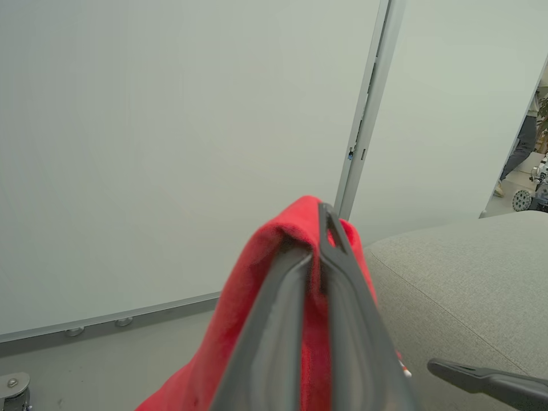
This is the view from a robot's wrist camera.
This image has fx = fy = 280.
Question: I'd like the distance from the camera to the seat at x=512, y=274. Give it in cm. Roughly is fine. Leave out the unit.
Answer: 49

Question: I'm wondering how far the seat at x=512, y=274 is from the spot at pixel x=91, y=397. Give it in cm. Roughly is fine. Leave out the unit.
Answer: 86

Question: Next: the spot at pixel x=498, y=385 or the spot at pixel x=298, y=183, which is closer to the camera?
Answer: spot at pixel x=498, y=385

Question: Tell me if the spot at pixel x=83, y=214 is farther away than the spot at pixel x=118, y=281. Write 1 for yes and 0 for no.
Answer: 0

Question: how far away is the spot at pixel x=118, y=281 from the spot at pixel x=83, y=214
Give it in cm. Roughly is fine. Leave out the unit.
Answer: 17

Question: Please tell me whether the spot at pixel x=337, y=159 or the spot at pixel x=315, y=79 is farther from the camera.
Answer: spot at pixel x=337, y=159

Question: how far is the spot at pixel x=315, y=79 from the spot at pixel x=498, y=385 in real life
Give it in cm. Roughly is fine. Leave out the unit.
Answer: 65

